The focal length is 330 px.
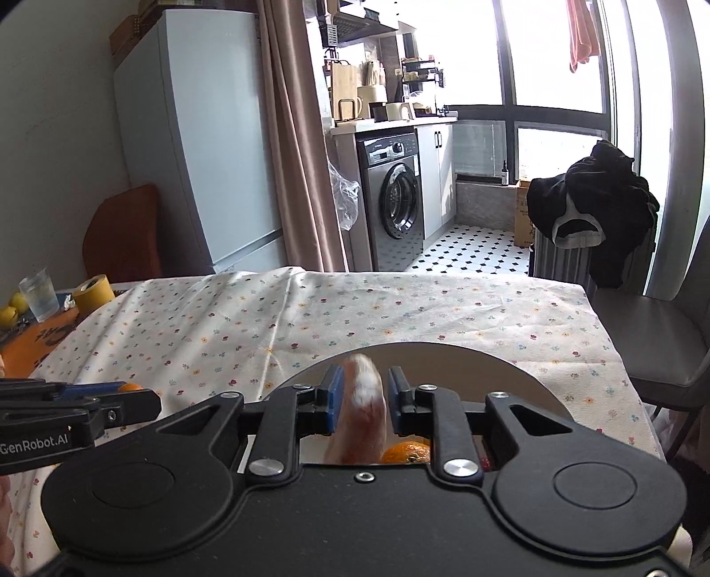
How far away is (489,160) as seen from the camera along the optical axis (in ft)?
7.877

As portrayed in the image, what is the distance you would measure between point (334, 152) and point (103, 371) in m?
1.394

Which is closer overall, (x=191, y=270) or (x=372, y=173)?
(x=191, y=270)

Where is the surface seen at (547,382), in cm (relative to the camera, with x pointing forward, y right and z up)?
(23.1, 14.7, -7.2)

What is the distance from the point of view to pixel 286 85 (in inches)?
39.10

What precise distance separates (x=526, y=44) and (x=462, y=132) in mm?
953

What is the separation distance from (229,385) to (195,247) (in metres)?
0.843

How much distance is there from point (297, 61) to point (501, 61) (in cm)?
181.0

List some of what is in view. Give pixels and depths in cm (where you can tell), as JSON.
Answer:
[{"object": "pale fridge", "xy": [195, 156], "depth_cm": 83.9}, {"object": "drinking glass", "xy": [40, 300]}, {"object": "unpeeled orange", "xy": [408, 453], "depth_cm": 16.4}, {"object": "white plate", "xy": [510, 382], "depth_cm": 20.1}]

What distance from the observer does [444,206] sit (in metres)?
2.389

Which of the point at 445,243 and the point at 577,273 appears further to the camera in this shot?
the point at 445,243

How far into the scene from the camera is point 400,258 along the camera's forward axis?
1.948 m

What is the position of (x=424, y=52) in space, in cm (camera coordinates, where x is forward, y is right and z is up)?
(219.7, 49.5, 201.2)

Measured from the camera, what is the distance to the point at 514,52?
5.908 feet

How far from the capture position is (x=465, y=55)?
2.051m

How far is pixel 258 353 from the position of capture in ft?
1.025

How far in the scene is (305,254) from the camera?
126.1 centimetres

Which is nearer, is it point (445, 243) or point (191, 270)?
point (191, 270)
